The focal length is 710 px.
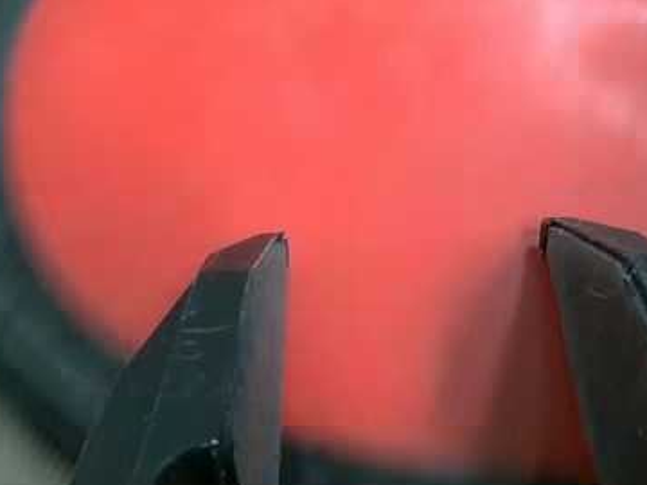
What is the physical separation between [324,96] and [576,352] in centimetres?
6.1

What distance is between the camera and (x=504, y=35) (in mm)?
128

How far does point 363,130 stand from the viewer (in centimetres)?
12.2

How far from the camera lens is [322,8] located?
0.436 feet

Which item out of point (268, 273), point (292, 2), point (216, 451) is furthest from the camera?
point (292, 2)

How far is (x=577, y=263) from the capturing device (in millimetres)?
93

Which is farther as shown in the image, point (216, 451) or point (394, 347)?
point (394, 347)

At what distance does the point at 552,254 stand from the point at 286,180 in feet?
0.146

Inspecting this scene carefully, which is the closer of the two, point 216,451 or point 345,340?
point 216,451

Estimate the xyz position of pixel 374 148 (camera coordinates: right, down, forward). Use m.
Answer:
(0.009, -0.016, 0.120)

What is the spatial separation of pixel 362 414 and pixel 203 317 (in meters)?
0.035

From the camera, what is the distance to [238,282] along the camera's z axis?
0.267ft

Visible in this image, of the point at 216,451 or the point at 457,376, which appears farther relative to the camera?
the point at 457,376

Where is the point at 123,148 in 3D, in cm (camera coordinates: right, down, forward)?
(-3.4, -1.6, 12.2)

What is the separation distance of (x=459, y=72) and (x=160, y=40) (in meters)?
0.056

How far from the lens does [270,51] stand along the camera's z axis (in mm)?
130

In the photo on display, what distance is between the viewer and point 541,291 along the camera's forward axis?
0.355 feet

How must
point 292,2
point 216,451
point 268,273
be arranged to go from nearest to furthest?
point 216,451 → point 268,273 → point 292,2

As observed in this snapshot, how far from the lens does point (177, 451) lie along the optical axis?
63 millimetres

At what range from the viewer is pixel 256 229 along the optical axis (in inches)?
4.55

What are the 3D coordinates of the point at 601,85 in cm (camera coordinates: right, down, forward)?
(4.9, -2.8, 12.2)

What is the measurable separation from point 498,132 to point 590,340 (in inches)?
1.75

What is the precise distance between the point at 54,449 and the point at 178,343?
38mm
